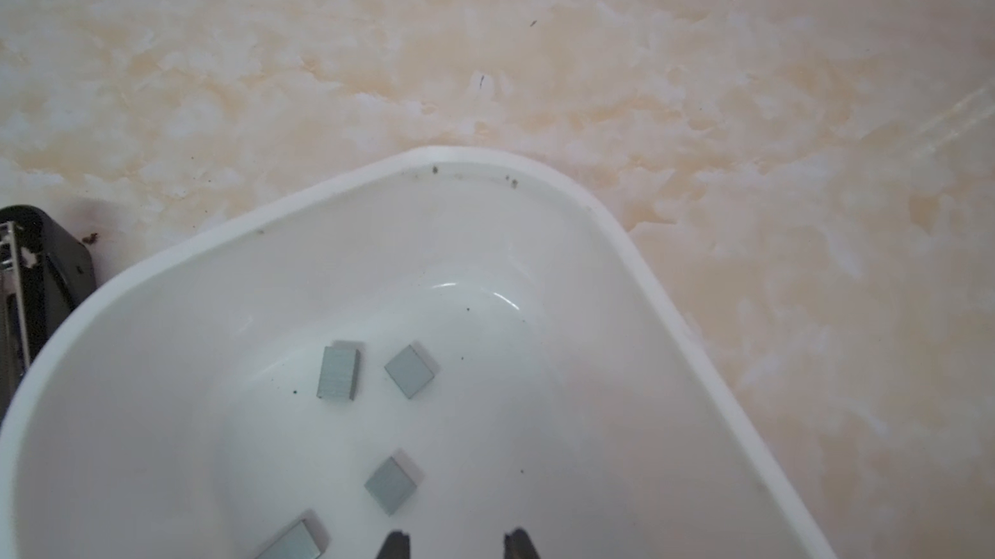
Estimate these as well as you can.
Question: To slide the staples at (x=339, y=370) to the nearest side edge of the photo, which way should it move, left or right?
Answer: Left

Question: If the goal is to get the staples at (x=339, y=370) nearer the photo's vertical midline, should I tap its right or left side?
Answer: Left

